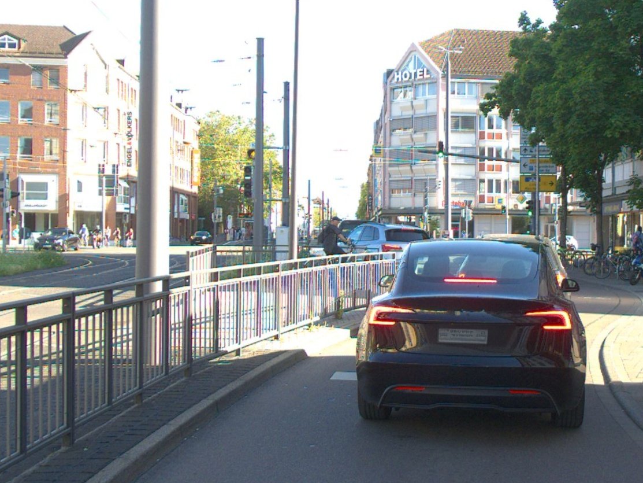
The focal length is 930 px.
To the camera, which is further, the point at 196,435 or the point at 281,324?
the point at 281,324

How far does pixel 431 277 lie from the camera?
7.02 m

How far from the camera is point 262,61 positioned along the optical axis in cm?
2615

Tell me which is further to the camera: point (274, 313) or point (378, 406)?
point (274, 313)

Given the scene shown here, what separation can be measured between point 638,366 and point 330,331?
167 inches

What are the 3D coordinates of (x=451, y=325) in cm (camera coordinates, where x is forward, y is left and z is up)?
(678, -95, -58)

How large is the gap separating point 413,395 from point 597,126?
2231cm

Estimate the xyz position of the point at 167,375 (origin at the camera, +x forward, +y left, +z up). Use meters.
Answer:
(8.26, 1.33, -1.11)

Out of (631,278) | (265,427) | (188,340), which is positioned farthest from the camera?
(631,278)

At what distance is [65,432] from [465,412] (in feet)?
10.0

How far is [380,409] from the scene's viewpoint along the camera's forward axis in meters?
7.55

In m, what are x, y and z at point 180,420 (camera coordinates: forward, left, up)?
(7.03, 1.03, -1.26)

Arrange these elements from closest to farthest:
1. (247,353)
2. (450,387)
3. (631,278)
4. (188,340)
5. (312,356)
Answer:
1. (450,387)
2. (188,340)
3. (247,353)
4. (312,356)
5. (631,278)

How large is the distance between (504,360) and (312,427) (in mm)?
1666

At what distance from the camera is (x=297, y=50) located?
12.9 meters

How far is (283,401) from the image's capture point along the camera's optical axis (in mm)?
8462

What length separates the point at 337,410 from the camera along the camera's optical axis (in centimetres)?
807

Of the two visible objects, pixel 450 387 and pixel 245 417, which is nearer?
pixel 450 387

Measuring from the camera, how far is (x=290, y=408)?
825 centimetres

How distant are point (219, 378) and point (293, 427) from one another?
5.48 ft

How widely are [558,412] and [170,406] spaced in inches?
122

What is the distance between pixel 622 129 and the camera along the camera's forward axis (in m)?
26.9

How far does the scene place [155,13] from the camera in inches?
386
